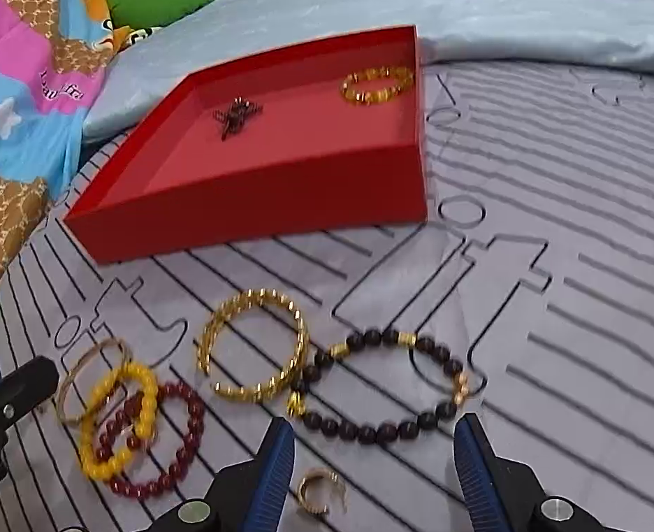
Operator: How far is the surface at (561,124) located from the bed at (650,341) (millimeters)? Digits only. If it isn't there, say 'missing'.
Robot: 189
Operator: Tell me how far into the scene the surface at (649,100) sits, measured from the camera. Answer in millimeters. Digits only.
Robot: 284
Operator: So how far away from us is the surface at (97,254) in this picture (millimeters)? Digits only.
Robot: 286
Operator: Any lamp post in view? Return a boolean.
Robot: false
